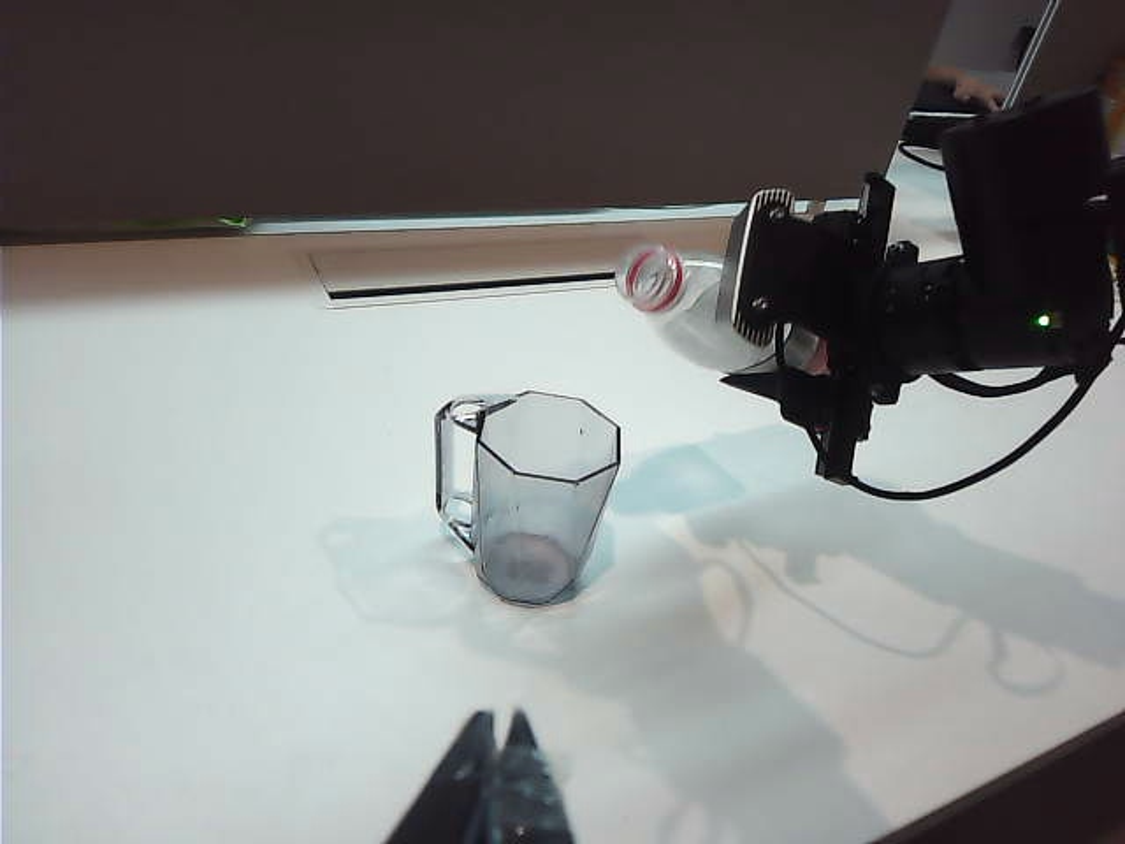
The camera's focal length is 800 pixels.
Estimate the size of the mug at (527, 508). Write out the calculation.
Physical size ≈ 12.4 cm
Edge pixels: (527, 391), (527, 603)
Size in the image = 603 - 391 = 212 px
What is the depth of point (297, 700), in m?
0.40
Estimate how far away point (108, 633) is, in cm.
41.1
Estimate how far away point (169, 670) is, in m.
0.40
